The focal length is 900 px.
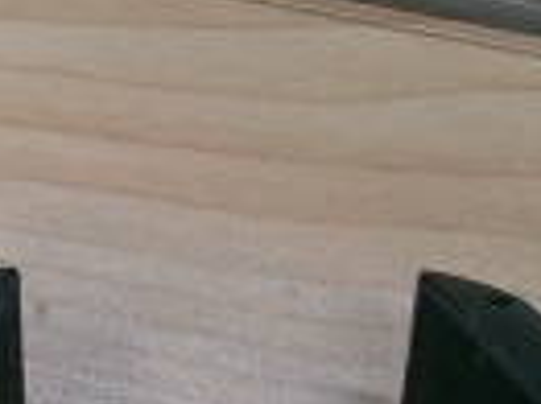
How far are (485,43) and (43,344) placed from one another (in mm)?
89

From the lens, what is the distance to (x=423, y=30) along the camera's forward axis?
158 millimetres

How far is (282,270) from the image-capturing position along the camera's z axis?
0.13 m

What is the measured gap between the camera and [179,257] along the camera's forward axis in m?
0.13

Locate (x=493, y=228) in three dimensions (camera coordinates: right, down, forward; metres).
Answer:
(0.031, 0.004, 0.136)

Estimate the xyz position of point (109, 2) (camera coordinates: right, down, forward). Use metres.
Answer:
(-0.028, -0.033, 0.154)

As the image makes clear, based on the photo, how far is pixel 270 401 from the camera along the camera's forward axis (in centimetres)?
11.5

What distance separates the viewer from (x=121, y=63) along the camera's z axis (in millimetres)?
146

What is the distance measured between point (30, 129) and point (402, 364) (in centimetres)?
6.5

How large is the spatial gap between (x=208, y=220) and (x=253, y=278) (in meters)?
0.01

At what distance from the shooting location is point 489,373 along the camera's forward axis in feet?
0.26

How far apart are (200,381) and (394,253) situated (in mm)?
34

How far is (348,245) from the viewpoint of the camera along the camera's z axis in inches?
5.16

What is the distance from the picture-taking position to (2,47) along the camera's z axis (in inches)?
5.71

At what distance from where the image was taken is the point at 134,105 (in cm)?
14.1

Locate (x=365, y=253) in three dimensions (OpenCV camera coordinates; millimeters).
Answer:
(13, 8, 131)
